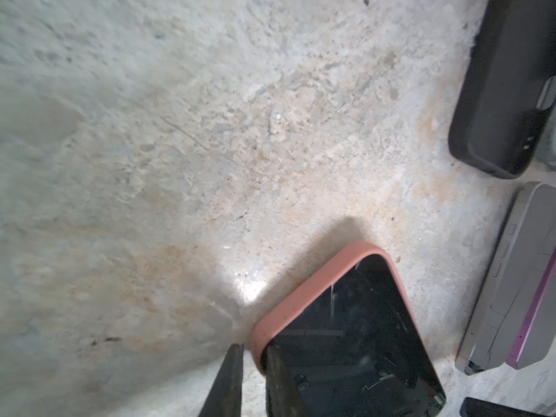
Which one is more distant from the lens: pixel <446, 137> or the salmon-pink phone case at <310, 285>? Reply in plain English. That's pixel <446, 137>.
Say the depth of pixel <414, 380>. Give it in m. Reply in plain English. Estimated at 0.157 metres.
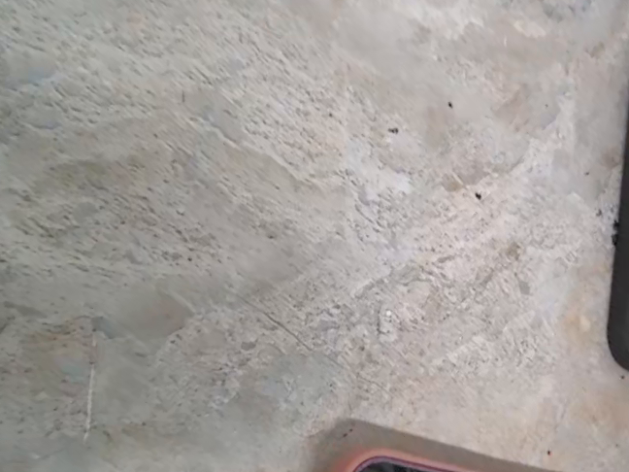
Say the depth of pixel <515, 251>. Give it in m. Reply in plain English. Estimated at 0.233 metres.
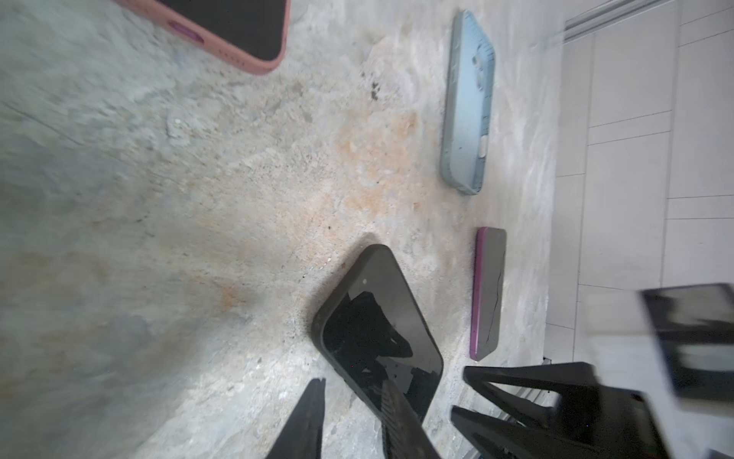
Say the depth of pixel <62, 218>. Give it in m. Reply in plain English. Estimated at 0.080 metres.
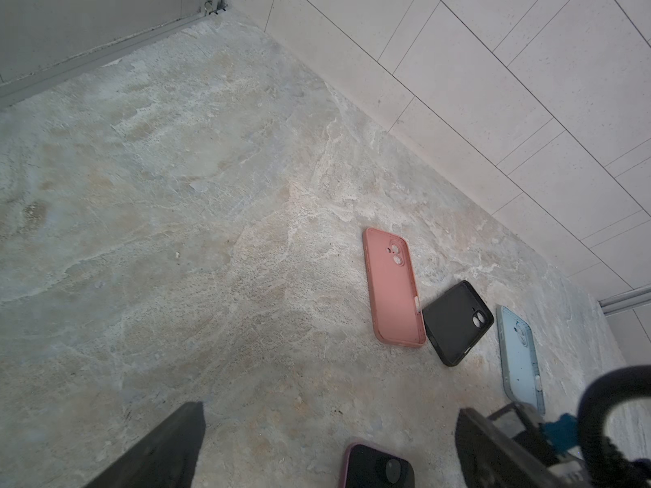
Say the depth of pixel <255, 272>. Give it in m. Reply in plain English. Estimated at 0.268 metres.
